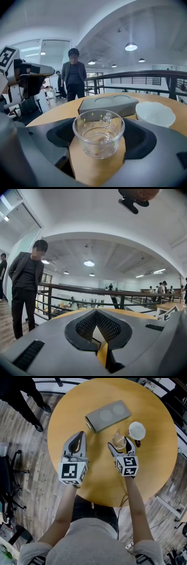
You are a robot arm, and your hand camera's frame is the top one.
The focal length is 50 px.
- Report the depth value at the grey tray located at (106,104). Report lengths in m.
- 0.200 m.
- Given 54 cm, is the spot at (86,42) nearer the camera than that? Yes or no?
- No.
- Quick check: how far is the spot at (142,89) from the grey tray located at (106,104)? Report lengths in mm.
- 649 mm.
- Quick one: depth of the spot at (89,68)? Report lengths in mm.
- 5041 mm.
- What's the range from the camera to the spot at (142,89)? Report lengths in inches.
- 20.6 in.
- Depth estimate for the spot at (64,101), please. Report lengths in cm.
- 297.2 cm.
